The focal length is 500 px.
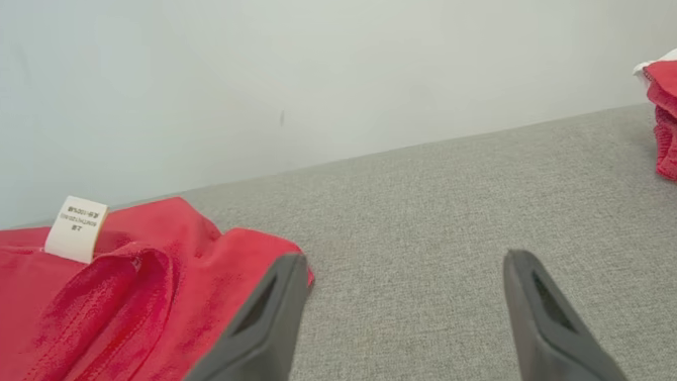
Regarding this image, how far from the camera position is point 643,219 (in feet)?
0.820

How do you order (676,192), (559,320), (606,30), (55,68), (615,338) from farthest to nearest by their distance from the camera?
(55,68) > (606,30) > (676,192) > (615,338) > (559,320)

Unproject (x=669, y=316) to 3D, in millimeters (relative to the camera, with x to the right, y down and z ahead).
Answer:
(145, 54, 190)

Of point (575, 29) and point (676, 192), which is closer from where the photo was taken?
point (676, 192)

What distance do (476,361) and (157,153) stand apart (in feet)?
1.852

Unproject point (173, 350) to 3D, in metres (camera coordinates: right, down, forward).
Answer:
(-0.073, 0.071, 0.226)

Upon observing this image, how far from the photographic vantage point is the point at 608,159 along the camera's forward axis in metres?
0.321

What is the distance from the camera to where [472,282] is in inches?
9.51

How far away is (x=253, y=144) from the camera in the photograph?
0.654 meters

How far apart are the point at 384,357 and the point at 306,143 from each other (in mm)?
454

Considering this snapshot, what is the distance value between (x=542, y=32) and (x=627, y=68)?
0.379ft

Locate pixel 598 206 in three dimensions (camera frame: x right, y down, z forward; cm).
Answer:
(15.4, 0.8, 27.2)

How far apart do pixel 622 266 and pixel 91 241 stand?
0.273 meters

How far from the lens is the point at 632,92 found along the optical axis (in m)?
0.565

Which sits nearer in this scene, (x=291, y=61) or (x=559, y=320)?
(x=559, y=320)

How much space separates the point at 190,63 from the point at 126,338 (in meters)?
0.447

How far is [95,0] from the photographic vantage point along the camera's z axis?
60.9cm

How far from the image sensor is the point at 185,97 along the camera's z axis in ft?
2.103

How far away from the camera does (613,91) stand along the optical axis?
1.870 feet

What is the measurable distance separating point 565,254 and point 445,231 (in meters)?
0.073

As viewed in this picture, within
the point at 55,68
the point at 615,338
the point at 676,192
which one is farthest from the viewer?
the point at 55,68

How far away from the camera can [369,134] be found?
631 millimetres

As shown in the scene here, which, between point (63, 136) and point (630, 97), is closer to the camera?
point (630, 97)
